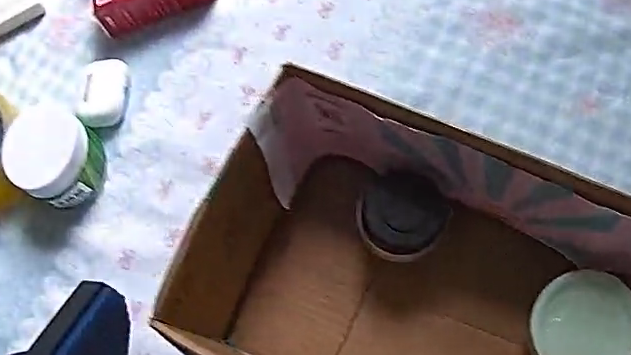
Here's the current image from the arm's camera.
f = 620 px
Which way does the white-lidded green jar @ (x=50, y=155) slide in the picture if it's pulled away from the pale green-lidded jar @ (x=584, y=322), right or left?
left

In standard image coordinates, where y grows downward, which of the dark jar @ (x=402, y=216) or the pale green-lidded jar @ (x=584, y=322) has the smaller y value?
the dark jar

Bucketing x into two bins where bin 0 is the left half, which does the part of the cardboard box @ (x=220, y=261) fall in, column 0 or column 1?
column 0

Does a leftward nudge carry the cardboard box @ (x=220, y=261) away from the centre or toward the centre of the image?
away from the centre

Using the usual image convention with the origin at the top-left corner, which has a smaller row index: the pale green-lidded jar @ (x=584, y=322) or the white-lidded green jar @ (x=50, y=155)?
the white-lidded green jar

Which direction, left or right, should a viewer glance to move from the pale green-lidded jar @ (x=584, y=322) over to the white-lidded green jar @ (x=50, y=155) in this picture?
left

